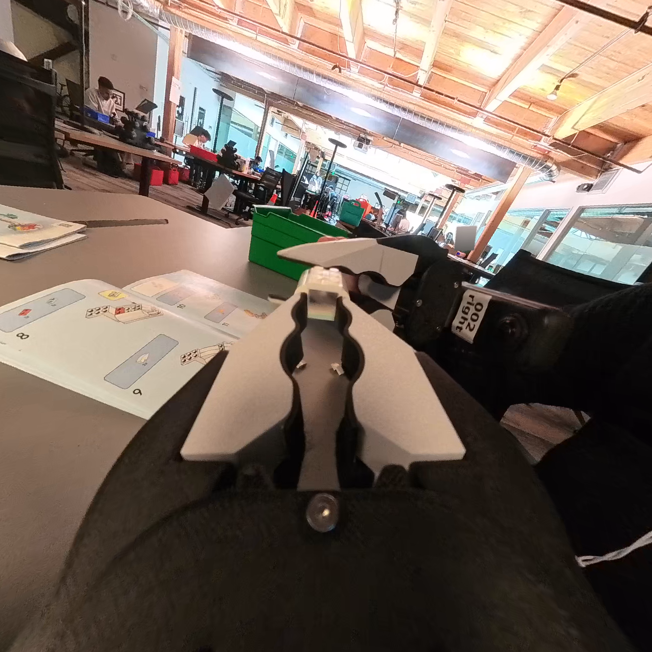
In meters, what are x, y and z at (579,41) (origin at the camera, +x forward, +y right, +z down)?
(3.166, 2.930, -3.292)

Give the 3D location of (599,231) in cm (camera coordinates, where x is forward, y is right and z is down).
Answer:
(474.0, 474.0, -163.3)

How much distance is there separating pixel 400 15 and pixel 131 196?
5437 millimetres

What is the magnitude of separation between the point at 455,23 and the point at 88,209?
5.392 m

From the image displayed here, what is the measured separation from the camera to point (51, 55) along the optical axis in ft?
15.707

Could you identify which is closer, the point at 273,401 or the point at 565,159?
the point at 273,401

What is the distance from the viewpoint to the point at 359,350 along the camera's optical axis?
0.097 meters

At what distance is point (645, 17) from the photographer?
2.157m

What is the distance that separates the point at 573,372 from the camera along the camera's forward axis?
1.027ft

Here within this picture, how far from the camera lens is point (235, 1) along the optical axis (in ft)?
15.350

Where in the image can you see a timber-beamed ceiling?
(441, 53)

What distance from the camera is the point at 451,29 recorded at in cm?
375.7

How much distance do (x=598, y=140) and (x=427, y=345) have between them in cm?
713.0

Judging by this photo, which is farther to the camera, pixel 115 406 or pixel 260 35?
pixel 260 35

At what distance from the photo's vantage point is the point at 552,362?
0.167 m

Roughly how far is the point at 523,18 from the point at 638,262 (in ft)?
11.534

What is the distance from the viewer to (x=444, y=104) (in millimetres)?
4990

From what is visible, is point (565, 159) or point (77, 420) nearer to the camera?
point (77, 420)
